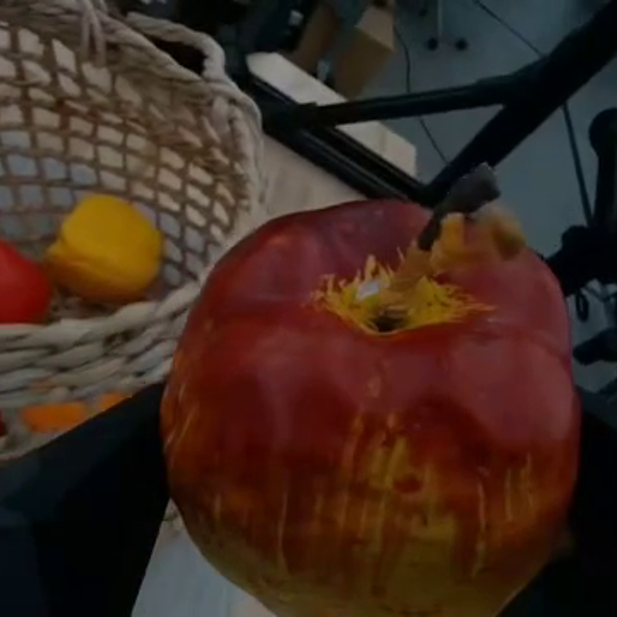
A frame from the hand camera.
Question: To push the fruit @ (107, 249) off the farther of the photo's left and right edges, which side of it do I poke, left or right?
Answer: left

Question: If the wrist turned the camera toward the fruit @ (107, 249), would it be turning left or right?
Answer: left

